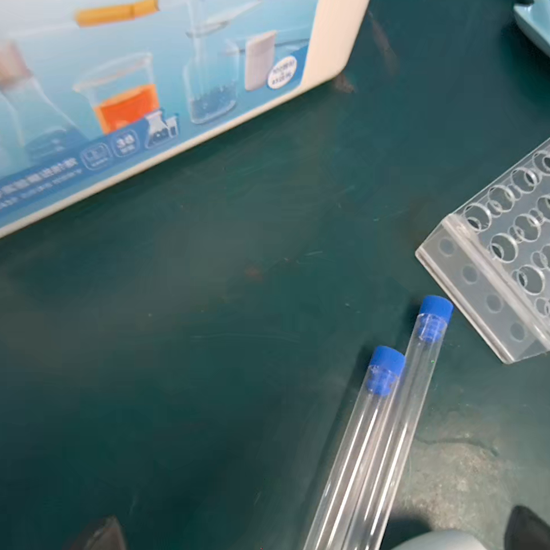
To centre the test tube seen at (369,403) by extending the frame, which side should I extend, left or right?
right
Starting from the middle of the photo, should the arm slide left or right to touch the ribbed blue cap seen at (388,361)?
right
